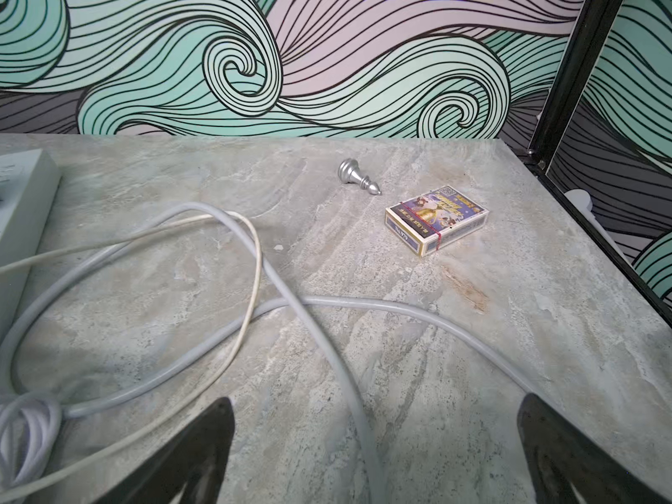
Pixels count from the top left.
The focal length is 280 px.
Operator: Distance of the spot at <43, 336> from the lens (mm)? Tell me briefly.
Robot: Close to 217 mm.
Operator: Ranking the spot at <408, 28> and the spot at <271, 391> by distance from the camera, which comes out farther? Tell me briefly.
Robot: The spot at <408, 28>.
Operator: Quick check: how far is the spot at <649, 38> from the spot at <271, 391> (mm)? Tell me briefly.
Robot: 481 mm
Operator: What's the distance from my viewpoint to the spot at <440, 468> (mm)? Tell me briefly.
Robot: About 145 mm.
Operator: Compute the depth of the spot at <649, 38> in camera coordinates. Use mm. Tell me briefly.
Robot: Approximately 260 mm.
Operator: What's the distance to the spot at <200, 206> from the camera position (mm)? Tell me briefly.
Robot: Somewhere near 255 mm.
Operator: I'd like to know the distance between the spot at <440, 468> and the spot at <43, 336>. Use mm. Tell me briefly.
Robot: Estimated: 266 mm.
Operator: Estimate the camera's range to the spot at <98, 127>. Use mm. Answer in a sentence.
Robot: I'd estimate 498 mm.
